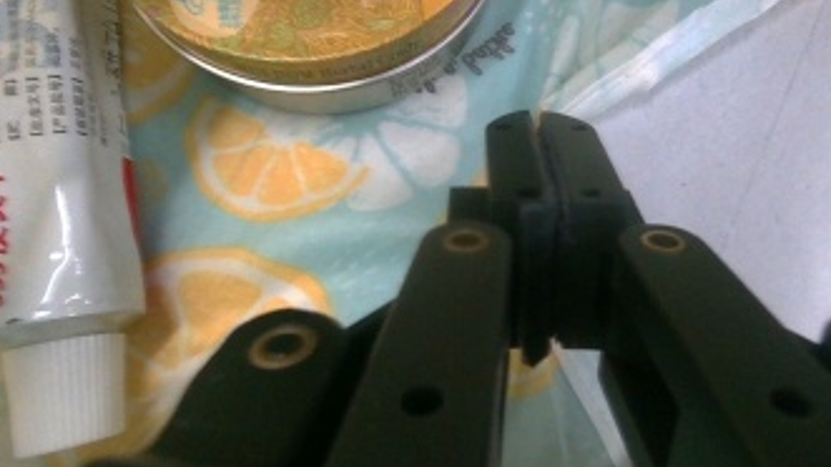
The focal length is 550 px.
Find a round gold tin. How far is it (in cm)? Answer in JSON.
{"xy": [330, 26], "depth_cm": 8.7}
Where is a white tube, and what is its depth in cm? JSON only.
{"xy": [51, 249], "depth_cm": 8.1}
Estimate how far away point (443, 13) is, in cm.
9.1
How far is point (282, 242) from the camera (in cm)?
10.1
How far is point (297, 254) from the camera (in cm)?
10.1
